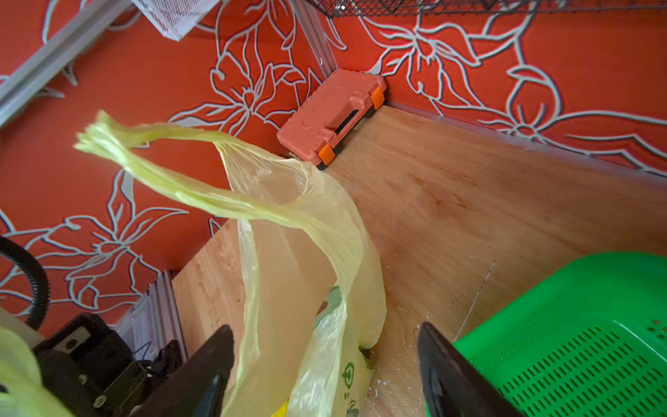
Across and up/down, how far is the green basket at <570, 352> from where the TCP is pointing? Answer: Right by 27.5 cm / down by 17.0 cm
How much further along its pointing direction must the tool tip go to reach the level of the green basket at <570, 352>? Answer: Approximately 10.5 cm
